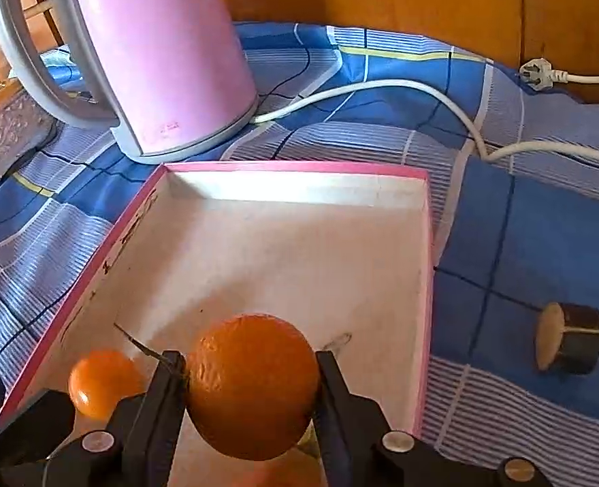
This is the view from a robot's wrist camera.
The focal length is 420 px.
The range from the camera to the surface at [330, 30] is 40.3 centimeters.
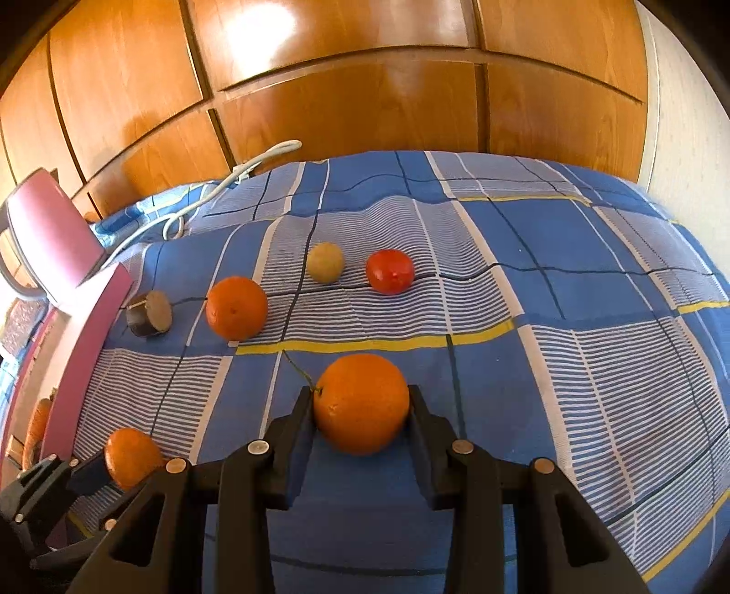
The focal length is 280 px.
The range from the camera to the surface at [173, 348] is 17.0 centimeters.
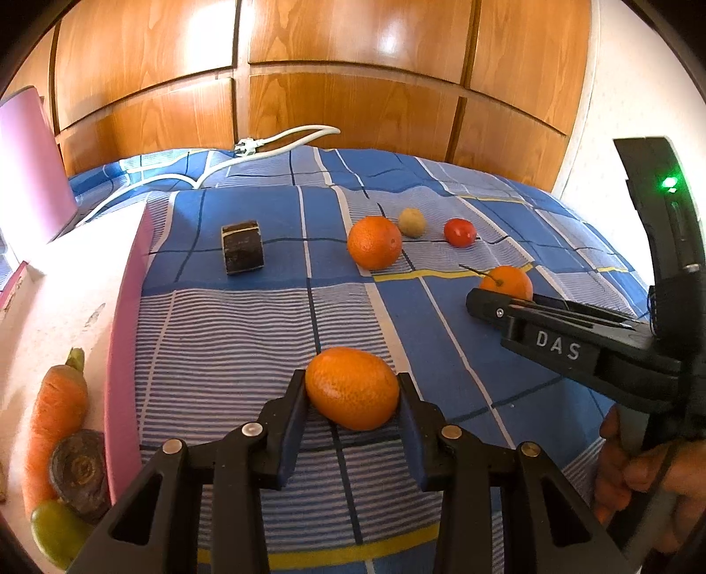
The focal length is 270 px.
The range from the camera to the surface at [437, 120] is 39.0 centimeters.
